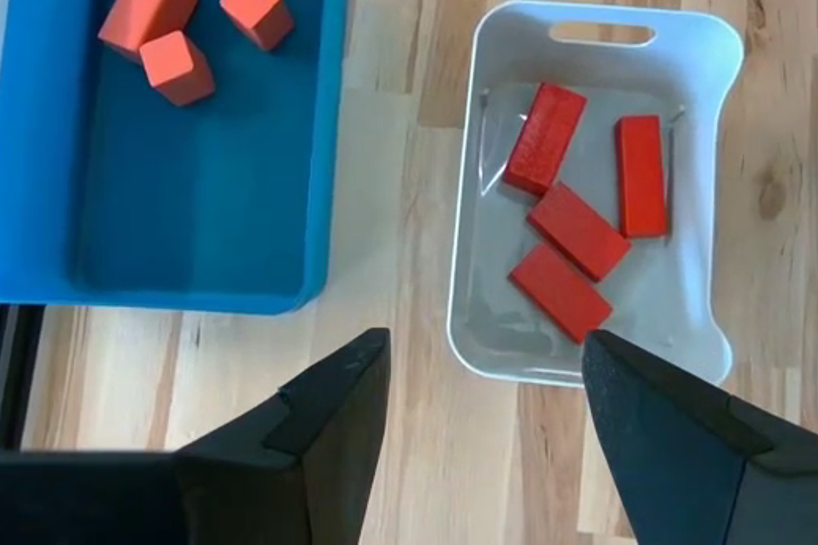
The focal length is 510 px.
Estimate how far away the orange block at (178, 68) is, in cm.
30.6
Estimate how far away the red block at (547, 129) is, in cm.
30.2
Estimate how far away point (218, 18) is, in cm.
35.1
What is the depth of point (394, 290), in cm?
33.0
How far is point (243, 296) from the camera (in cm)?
33.0
